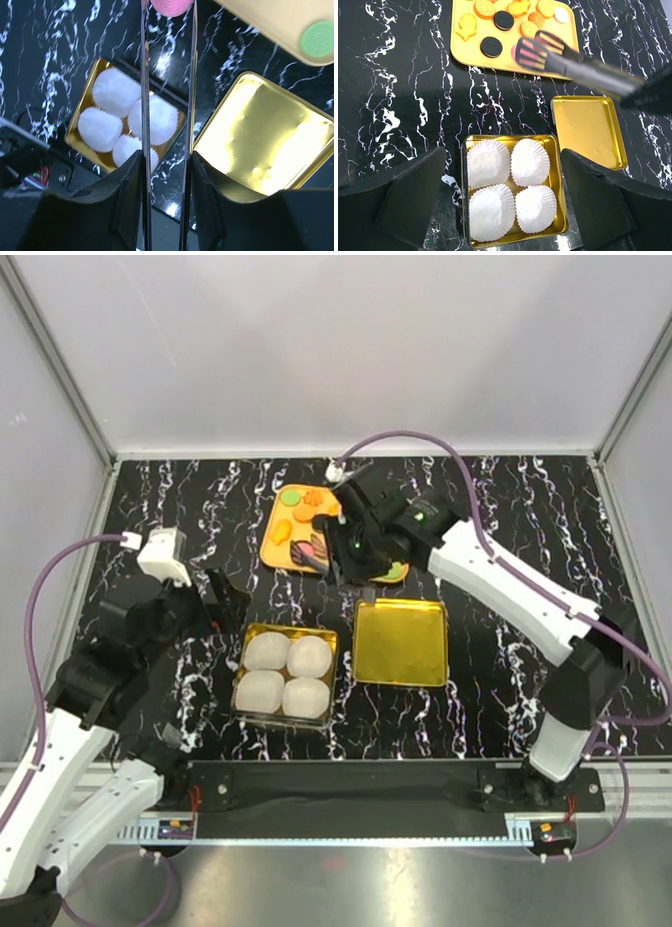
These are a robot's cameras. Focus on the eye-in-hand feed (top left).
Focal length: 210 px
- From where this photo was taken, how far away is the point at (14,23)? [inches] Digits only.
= 15.2
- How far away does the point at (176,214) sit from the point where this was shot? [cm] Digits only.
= 41.0
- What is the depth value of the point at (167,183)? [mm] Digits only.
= 395
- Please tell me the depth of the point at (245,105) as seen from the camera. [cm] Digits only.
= 31.8
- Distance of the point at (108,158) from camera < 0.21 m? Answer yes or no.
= No.
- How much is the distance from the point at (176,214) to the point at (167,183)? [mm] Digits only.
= 71
